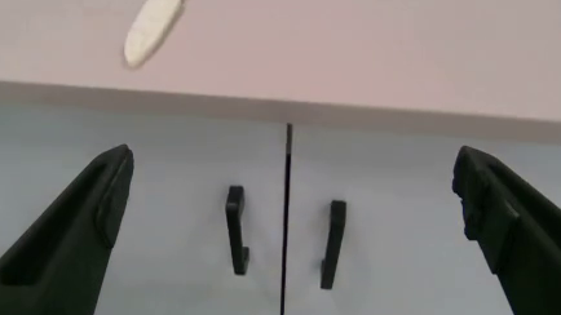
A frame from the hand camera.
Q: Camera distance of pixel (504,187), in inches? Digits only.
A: 4.2
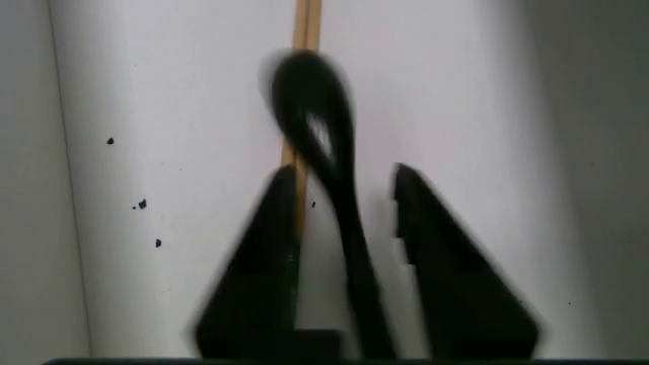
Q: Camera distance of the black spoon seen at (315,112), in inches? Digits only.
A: 5.4
